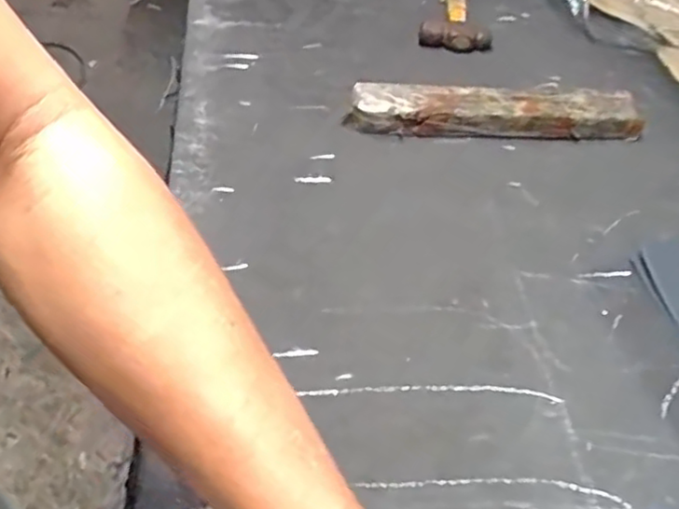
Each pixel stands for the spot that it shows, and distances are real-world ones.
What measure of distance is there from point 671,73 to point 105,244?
0.691 metres

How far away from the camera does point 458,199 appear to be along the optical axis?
588 millimetres

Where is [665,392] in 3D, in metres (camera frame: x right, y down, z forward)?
(0.216, 0.092, 0.464)

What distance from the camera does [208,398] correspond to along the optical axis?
24.9 cm

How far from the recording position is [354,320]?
488mm

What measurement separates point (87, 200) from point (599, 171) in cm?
48.6

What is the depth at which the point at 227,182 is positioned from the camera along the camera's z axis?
57.5 centimetres

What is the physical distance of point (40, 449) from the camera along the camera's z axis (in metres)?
1.284

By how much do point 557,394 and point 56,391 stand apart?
1175mm

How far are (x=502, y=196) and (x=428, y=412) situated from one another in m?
0.234

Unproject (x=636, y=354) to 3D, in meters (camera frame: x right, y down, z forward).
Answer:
(0.207, 0.070, 0.487)

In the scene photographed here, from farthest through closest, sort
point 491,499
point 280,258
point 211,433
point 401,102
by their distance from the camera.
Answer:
point 401,102, point 280,258, point 491,499, point 211,433

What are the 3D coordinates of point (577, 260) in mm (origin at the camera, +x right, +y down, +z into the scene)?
(186, 5, 545)

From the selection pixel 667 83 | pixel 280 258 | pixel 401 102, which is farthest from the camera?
pixel 667 83

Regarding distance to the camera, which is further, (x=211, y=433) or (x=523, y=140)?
(x=523, y=140)

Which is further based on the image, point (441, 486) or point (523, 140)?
point (523, 140)

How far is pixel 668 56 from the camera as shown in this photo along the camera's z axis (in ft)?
2.547

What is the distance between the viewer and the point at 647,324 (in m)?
0.508

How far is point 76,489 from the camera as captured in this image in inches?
49.12

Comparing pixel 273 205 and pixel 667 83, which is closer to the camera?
pixel 273 205

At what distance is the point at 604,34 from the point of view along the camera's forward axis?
2.456 ft

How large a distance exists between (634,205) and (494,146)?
129 millimetres

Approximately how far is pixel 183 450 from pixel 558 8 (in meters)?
0.705
